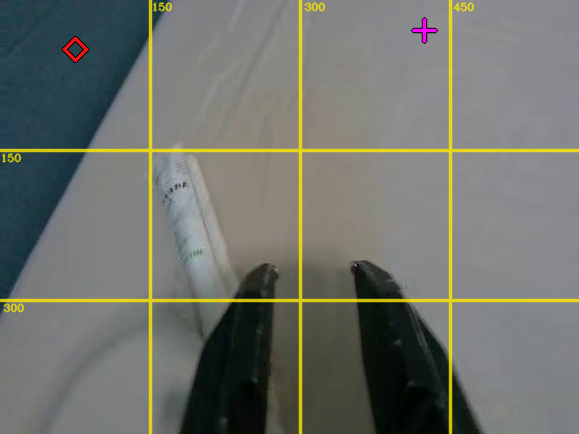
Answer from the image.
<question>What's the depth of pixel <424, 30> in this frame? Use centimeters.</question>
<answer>16.6 cm</answer>
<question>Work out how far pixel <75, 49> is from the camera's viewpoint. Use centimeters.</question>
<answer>24.9 cm</answer>
